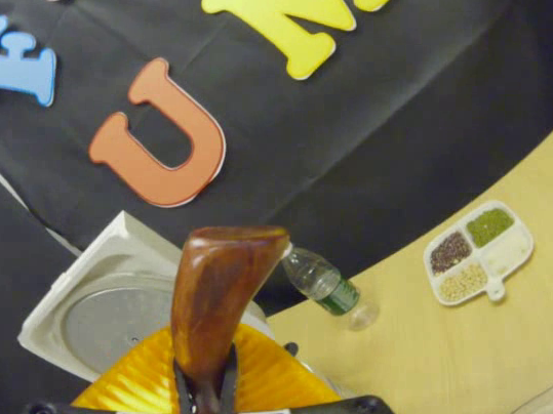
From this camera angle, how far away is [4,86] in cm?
68.7

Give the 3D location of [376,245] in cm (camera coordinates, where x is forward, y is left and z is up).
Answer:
(76.3, -24.2, -10.4)

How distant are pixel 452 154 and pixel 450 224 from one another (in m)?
0.20

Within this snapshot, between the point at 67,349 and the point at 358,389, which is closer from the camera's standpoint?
the point at 67,349

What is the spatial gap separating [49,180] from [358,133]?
33.70 inches

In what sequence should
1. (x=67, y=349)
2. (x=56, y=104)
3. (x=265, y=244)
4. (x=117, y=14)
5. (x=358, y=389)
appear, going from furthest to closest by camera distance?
(x=56, y=104)
(x=117, y=14)
(x=358, y=389)
(x=67, y=349)
(x=265, y=244)

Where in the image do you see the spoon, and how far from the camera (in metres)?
(213, 307), 0.093 metres

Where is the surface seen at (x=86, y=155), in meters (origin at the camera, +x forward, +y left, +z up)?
(0.762, 0.499, 0.156)

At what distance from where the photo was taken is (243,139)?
27.79 inches

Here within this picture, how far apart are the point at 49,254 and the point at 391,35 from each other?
1.10 metres

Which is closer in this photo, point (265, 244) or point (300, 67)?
point (265, 244)

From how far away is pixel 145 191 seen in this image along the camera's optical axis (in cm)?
78.6

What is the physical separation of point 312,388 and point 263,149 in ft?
2.15

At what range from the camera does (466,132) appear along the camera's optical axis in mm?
619

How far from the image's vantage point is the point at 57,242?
840 mm

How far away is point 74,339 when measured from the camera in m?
0.30

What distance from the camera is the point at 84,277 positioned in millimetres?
286

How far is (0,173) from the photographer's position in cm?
80.8
